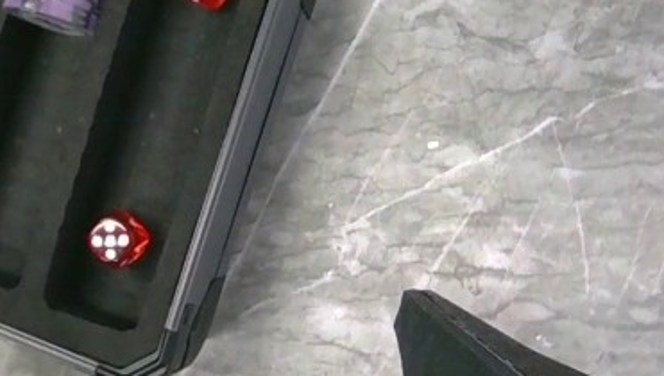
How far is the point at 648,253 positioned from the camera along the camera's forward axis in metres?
0.315

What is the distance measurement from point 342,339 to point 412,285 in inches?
1.46

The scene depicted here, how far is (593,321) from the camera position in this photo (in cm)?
31.8

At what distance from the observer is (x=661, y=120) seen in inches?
12.42

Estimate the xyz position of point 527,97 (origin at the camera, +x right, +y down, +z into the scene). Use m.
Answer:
(0.074, -0.035, 0.323)

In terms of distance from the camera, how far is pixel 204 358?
13.42 inches

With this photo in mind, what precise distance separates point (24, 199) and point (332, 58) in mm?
143

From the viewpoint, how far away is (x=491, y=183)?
1.063 ft

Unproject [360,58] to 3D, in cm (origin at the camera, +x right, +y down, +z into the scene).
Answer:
(1.0, -5.4, 33.3)

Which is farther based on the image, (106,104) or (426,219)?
(426,219)

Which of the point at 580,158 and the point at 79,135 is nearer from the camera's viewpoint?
the point at 79,135

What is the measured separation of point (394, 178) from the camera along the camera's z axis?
12.98 inches

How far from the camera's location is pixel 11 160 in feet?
1.027

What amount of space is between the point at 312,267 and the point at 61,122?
0.401 feet

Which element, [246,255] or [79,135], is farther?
[246,255]

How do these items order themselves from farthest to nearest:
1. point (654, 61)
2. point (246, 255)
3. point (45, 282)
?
point (246, 255), point (654, 61), point (45, 282)

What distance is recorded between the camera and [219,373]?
1.115 ft

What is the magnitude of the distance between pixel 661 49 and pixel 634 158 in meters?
0.042

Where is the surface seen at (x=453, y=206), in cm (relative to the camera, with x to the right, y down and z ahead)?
(4.7, 0.8, 32.6)

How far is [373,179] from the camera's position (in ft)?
1.087

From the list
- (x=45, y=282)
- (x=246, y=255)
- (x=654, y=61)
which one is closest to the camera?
(x=45, y=282)

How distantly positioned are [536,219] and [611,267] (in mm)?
32

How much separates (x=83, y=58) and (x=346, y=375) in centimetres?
17.2
